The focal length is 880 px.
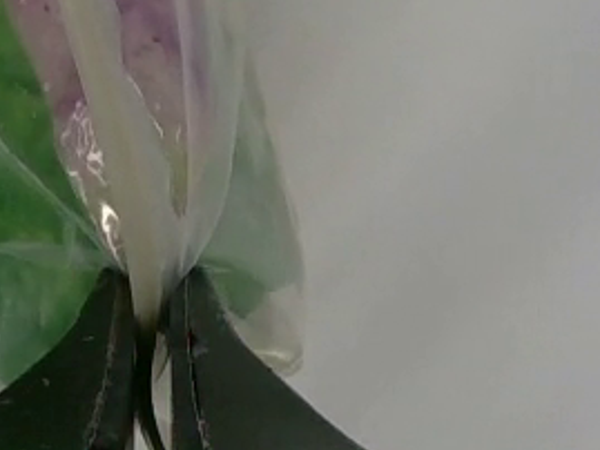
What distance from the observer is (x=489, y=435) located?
471mm

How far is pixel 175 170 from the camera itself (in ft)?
0.425

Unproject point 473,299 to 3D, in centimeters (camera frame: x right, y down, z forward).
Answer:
(8.4, 3.6, 44.9)

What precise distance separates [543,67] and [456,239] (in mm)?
93

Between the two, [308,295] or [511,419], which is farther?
[511,419]

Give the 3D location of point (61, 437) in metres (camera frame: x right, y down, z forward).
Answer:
(-0.022, 0.019, 0.078)

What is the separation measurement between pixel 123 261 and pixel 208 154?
0.069ft

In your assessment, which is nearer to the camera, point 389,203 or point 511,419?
point 389,203

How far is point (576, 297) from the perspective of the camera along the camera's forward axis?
472 mm

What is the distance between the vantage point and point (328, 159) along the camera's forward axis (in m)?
0.404

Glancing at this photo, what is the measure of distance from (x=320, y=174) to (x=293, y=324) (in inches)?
2.73

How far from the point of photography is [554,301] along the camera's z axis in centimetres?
46.7

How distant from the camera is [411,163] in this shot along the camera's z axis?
42.0 cm

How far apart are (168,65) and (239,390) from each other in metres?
0.057

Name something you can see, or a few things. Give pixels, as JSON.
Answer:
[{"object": "bag", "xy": [47, 65]}]

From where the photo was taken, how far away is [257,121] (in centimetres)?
38.0

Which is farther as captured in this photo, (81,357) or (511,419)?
(511,419)

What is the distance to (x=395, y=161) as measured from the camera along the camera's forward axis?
417 millimetres
